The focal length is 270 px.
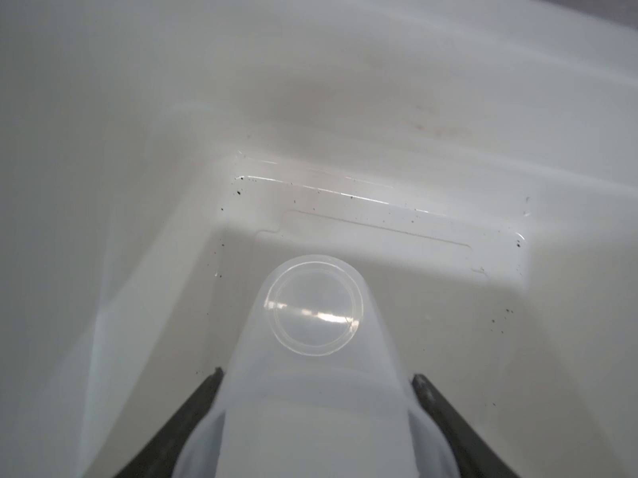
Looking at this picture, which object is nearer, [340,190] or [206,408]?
[206,408]

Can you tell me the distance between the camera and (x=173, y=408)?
0.755ft

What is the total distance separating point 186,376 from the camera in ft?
0.752

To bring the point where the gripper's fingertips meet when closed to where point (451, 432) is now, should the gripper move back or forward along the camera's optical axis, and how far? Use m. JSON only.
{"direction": "back", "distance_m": 0.027}

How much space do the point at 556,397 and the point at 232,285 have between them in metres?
0.269

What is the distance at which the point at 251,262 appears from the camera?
226mm

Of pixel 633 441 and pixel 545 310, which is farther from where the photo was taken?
pixel 545 310

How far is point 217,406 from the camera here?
88mm

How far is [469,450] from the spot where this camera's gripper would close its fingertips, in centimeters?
4.8

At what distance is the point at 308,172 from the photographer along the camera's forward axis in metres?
0.225

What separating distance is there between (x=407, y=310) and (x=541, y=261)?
123 millimetres

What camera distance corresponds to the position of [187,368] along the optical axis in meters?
0.229

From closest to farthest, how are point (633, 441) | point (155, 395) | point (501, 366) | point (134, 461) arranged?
1. point (134, 461)
2. point (633, 441)
3. point (155, 395)
4. point (501, 366)

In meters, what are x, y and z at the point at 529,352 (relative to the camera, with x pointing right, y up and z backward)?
(0.185, -0.093, -0.238)

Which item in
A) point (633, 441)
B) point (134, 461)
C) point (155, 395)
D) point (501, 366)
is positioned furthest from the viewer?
point (501, 366)

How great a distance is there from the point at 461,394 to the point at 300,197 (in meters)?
0.223

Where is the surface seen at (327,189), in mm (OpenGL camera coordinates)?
(8, 39, -227)

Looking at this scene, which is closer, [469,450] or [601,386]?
[469,450]

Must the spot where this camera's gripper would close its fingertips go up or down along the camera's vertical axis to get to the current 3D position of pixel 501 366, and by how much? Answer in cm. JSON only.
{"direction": "down", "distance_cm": 6.0}

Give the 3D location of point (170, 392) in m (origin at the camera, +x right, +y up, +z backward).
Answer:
(-0.126, -0.123, -0.229)

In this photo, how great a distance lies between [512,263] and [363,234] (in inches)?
5.46

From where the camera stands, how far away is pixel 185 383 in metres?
0.230

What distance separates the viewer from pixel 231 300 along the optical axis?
0.227 meters

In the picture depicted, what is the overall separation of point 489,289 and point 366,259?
0.383ft

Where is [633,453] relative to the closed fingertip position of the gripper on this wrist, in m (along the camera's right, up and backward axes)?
(0.190, -0.070, -0.068)

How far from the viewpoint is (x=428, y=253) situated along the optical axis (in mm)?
237
